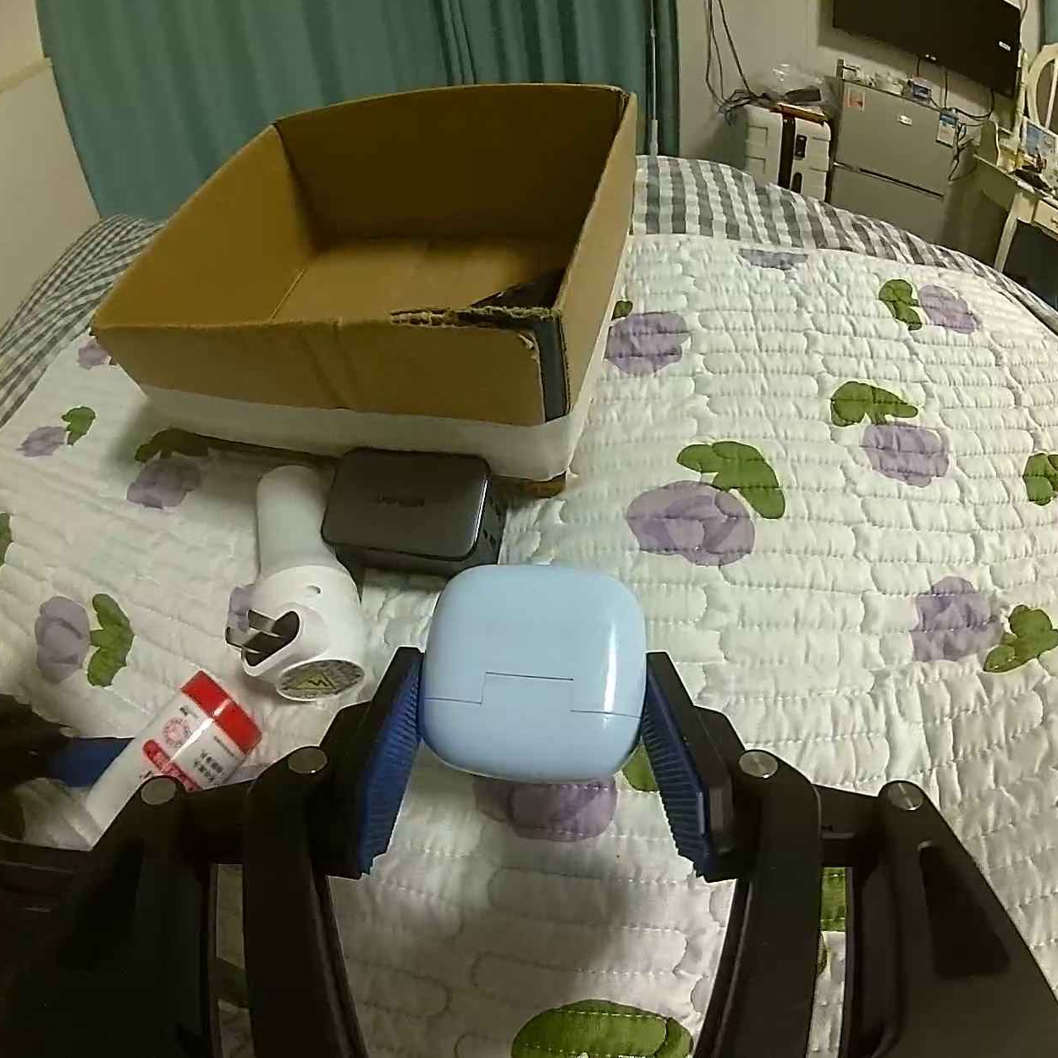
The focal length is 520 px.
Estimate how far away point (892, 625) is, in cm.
15.5
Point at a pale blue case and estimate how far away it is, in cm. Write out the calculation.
Position in the image: (535, 654)
Edges: (423, 666), (644, 680)
Span in pixels = √((644 − 423)² + (680 − 666)²) = 221 px
Physical span ≈ 4.7 cm
Distance = focal length × physical span / span in pixels = 520 × 4.7 / 221 = 11.1 cm
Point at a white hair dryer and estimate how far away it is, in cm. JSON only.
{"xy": [300, 639], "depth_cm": 15.4}
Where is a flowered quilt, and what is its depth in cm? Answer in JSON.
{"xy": [883, 520], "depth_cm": 17.9}
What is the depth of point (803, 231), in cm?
28.9
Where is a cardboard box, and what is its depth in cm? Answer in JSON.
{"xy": [258, 268], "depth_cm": 26.1}
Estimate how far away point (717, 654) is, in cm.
16.2
